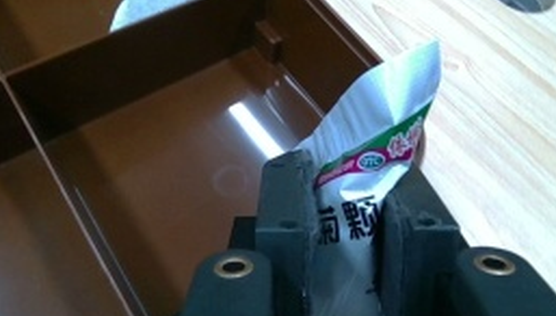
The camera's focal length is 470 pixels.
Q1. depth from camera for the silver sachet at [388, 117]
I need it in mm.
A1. 86

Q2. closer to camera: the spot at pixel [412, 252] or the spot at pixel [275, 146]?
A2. spot at pixel [412, 252]

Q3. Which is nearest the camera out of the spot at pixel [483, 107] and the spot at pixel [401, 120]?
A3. spot at pixel [401, 120]

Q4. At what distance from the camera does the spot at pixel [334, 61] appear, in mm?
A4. 214

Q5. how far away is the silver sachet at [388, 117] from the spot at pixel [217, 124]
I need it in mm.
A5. 161

